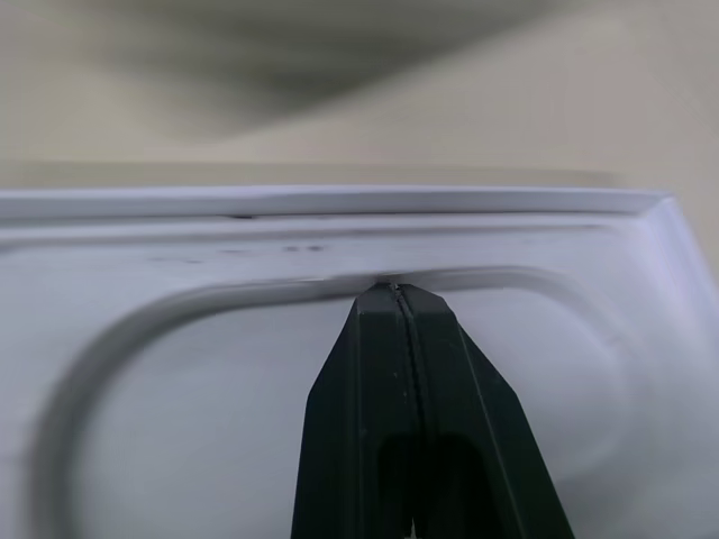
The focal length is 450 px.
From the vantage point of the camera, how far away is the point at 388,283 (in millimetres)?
93

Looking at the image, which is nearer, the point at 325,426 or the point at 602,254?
the point at 325,426

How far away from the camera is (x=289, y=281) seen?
0.09 meters

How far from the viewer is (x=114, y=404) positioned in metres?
0.08

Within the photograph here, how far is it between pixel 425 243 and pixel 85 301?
0.07 meters

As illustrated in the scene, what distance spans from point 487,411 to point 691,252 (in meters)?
0.11

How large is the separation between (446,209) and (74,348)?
0.08m

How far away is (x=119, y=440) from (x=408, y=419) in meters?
0.06

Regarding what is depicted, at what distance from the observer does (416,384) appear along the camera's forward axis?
0.210ft

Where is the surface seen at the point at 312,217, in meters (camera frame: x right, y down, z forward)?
(-0.009, -0.012, 0.098)

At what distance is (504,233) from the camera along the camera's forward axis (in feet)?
0.38

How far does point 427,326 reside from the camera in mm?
73

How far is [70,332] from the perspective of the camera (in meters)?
0.08

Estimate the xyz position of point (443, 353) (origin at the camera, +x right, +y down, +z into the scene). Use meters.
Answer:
(0.014, 0.013, 0.068)

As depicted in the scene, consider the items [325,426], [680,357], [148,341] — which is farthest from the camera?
[680,357]

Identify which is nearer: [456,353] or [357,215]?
[456,353]

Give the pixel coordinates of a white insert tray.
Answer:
(226, 450)

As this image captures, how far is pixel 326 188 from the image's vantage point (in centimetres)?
9.5
